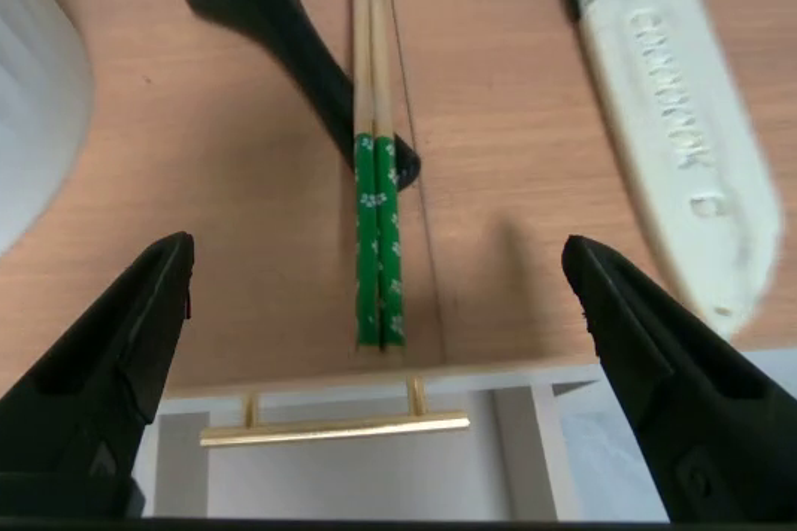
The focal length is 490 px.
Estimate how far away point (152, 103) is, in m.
0.197
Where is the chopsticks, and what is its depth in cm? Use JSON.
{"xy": [375, 172], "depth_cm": 17.0}
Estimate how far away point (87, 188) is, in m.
0.187
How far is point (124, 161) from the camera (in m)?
0.190
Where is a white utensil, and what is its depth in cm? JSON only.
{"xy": [685, 158], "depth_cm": 16.5}
